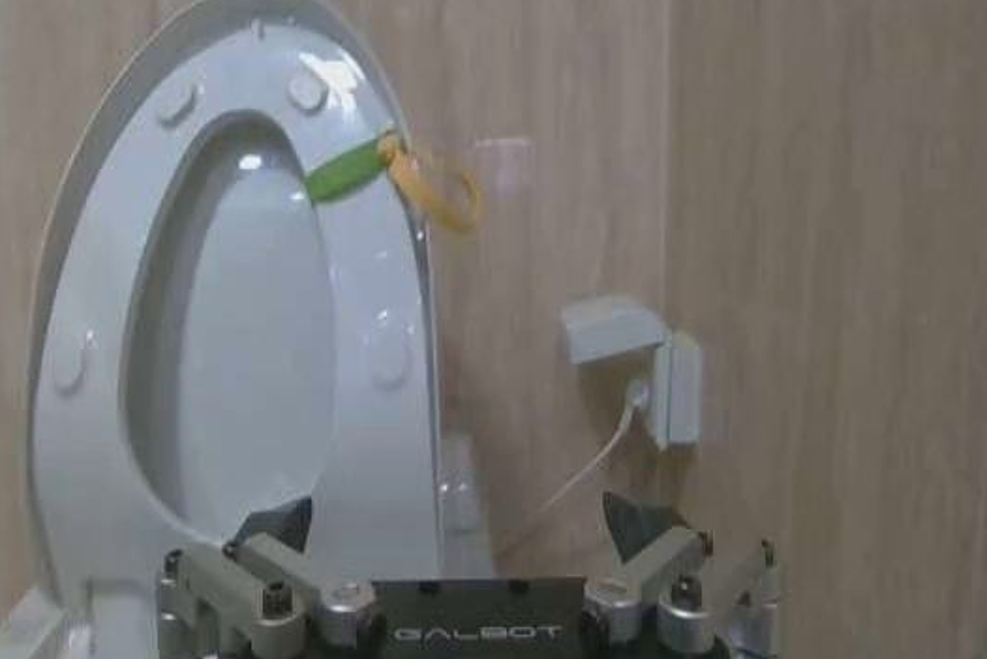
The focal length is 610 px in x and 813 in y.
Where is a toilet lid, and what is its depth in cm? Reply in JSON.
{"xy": [233, 361], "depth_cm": 58.7}
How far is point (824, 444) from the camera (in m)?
0.461
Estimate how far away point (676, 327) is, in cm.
78.4
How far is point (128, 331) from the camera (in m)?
0.547
